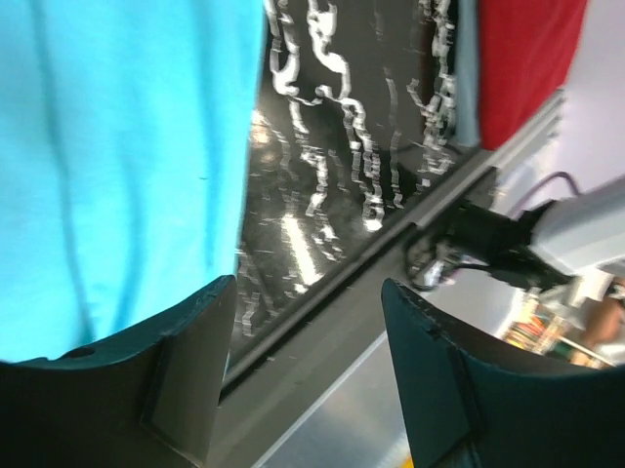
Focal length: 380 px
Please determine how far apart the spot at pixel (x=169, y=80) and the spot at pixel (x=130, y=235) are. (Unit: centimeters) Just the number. 8.9
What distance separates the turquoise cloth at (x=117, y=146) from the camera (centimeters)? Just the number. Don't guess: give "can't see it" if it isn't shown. 19.5
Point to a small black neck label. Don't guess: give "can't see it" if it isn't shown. can't see it
